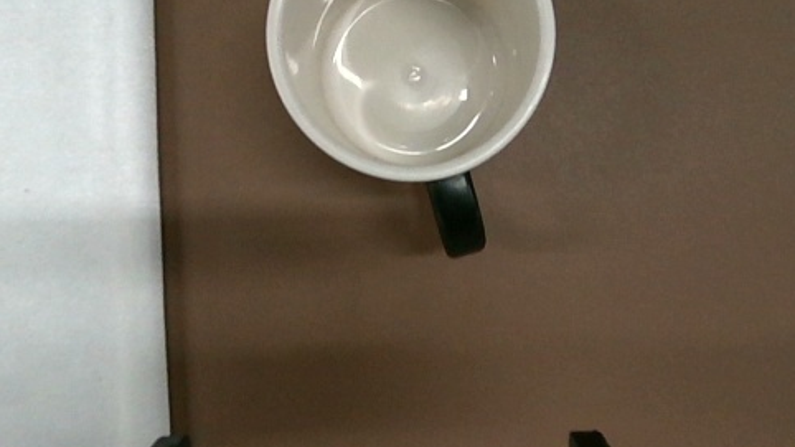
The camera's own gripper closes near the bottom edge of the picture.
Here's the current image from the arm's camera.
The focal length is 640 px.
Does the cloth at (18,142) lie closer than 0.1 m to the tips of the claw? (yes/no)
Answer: No.
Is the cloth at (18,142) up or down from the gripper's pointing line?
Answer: Up.
